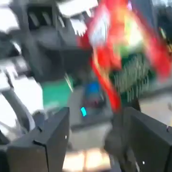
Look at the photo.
Operator: Could you work out how far sideways the hand has to go to line up with the sachet at x=125, y=43? Answer in a sentence.
Robot: The lateral offset of the sachet at x=125, y=43 from the gripper fingertips is 1.7 centimetres to the right.
Operator: If we only count the gripper's forward direction, how far is the sachet at x=125, y=43 from the fingertips? Answer in a sentence.
Robot: Along the gripper's pointing direction, the sachet at x=125, y=43 lies ahead of the fingertips by 1.5 centimetres.
